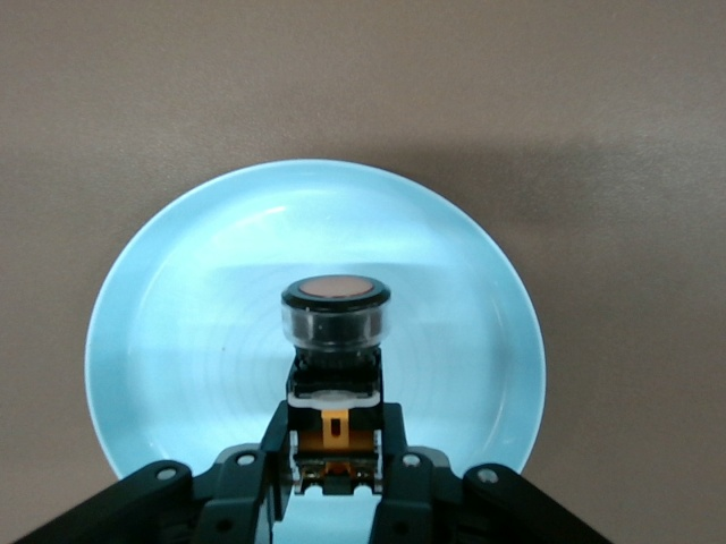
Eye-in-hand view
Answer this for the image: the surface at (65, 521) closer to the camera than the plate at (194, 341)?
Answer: Yep.
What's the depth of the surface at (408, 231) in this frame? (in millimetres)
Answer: It's about 172 mm away.
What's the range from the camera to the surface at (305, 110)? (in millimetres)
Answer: About 172 mm from the camera.
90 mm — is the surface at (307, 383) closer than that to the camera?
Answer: Nope.
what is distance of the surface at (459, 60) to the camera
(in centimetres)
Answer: It's 16.9 cm away.
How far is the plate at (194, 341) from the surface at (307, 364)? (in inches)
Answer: About 2.9 in apart.
